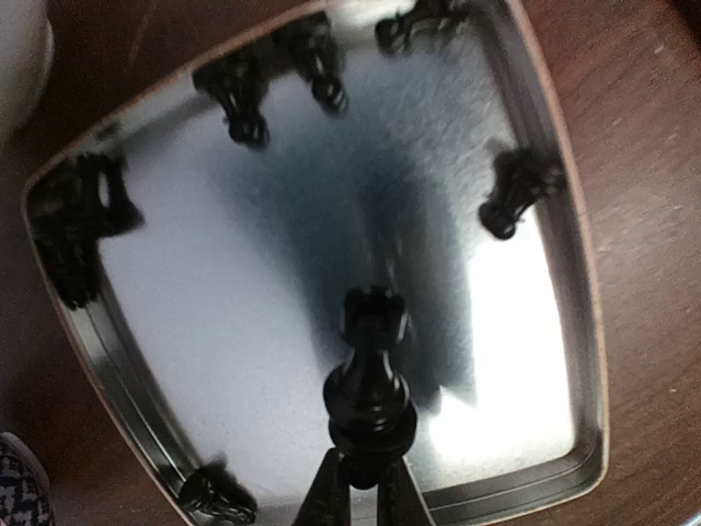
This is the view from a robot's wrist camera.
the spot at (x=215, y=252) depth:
10.6 centimeters
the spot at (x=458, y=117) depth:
9.0 centimeters
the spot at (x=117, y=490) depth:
14.7 centimeters
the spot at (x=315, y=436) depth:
12.1 centimeters
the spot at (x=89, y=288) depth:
11.0 centimeters
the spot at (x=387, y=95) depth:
9.1 centimeters
